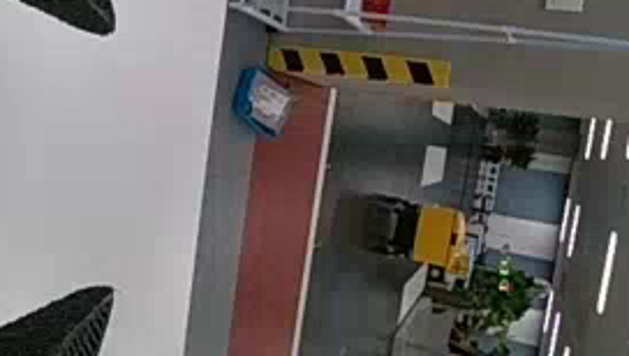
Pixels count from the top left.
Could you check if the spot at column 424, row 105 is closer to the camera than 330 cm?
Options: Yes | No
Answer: No
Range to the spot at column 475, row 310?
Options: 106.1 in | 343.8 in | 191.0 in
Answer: 343.8 in
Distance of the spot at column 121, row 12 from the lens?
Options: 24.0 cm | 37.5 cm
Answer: 37.5 cm
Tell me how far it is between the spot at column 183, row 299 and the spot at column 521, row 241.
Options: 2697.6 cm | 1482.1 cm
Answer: 1482.1 cm
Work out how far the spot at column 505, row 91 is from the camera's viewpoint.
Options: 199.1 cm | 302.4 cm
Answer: 199.1 cm
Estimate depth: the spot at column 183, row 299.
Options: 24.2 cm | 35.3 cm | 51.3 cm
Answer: 51.3 cm
